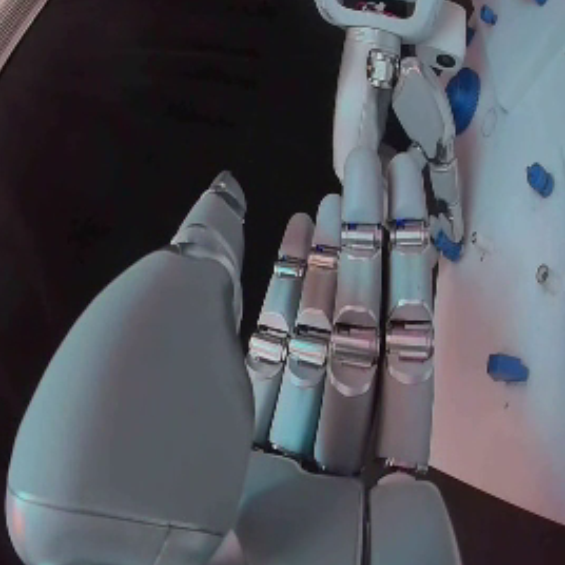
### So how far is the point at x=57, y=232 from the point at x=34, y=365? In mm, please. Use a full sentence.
The actual distance between the point at x=57, y=232 and the point at x=34, y=365 is close to 269 mm.

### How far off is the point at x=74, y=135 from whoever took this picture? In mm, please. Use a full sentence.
The z-distance from the camera to the point at x=74, y=135 is 602 mm.

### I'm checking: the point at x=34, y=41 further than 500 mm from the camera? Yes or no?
Yes

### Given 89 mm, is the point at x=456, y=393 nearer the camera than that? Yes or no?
No

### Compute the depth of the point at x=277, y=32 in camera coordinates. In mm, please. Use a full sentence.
From the lens, the point at x=277, y=32 is about 703 mm away.

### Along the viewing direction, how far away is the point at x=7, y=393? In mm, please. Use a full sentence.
From the lens, the point at x=7, y=393 is about 451 mm away.

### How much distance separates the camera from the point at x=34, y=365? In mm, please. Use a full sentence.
The camera is separated from the point at x=34, y=365 by 477 mm.

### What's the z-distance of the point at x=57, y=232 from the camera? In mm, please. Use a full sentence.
In camera coordinates, the point at x=57, y=232 has a depth of 546 mm.

